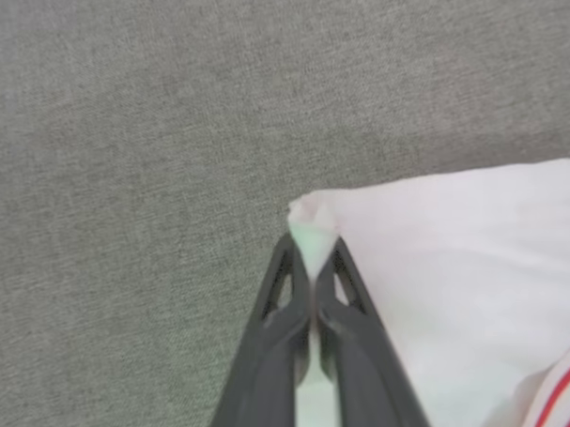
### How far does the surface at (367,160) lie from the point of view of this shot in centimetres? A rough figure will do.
16 cm

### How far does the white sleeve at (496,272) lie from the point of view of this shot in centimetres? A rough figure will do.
14 cm

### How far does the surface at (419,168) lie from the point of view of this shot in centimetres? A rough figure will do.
16 cm

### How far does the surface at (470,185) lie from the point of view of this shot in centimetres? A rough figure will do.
14 cm

